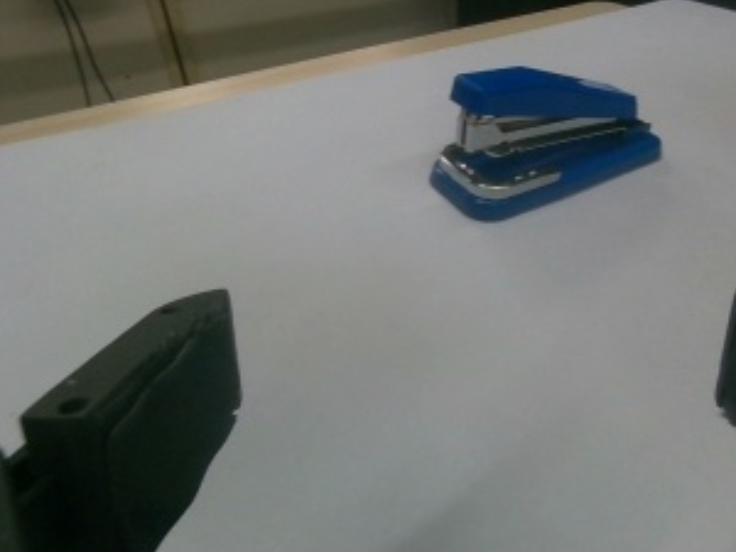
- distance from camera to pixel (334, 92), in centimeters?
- 38.9 cm
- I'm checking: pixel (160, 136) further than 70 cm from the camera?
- nope
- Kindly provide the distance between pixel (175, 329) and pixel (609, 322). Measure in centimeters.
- 17.4 cm
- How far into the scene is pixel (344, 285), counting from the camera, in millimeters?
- 230 mm
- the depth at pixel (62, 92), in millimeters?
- 1261 mm
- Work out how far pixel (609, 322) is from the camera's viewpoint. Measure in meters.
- 0.202 m
